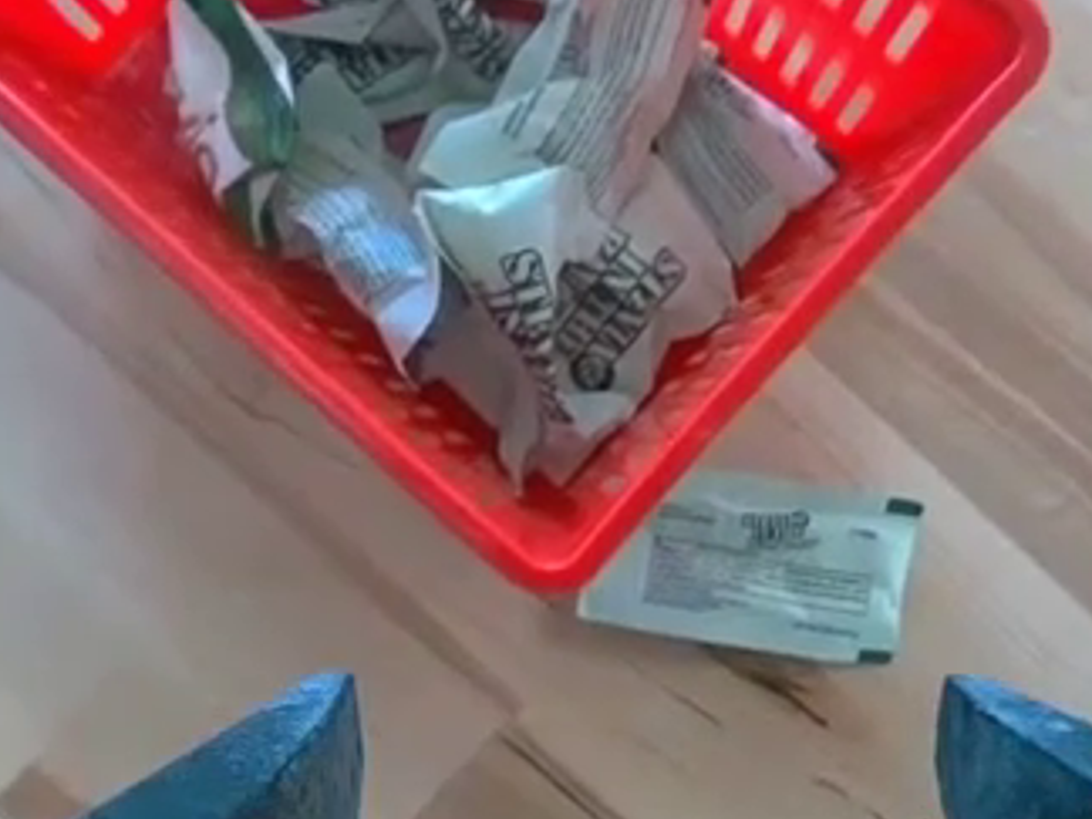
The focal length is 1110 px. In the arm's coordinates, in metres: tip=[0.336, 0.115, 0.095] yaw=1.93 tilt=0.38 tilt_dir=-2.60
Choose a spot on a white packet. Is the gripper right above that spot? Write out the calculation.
White packet: at (763, 564)
Spot straight below the gripper: (653, 637)
Error right in the image ≈ 0.021 m
Error up in the image ≈ 0.014 m
Image right, in the arm's axes = (cos(yaw), sin(yaw)) = (cos(1.93), sin(1.93)) = (-0.352, 0.936)
Image up, in the arm's axes = (-sin(yaw), cos(yaw)) = (-0.936, -0.352)
Move = error right × image right + error up × image up = 0.021 × (-0.352, 0.936) + 0.014 × (-0.936, -0.352) = (-0.020, 0.015) m
Target = tip + move = (0.336, 0.115) + (-0.020, 0.015) = (0.316, 0.130) m
Length of the move = √((-0.020)² + 0.015²) = 0.025 m
Lined up (within 0.02 m)? 0.025 ≥ 0.02, so no
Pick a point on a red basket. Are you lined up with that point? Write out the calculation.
Red basket: at (874, 25)
Spot straight below the gripper: (653, 637)
Error right in the image ≈ 0.036 m
Error up in the image ≈ 0.103 m
Image right, in the arm's axes = (cos(yaw), sin(yaw)) = (cos(1.93), sin(1.93)) = (-0.352, 0.936)
Image up, in the arm's axes = (-sin(yaw), cos(yaw)) = (-0.936, -0.352)
Move = error right × image right + error up × image up = 0.036 × (-0.352, 0.936) + 0.103 × (-0.936, -0.352) = (-0.109, -0.003) m
Target = tip + move = (0.336, 0.115) + (-0.109, -0.003) = (0.227, 0.112) m
Length of the move = √((-0.109)² + (-0.003)²) = 0.109 m
Lined up (within 0.02 m)? 0.109 ≥ 0.02, so no
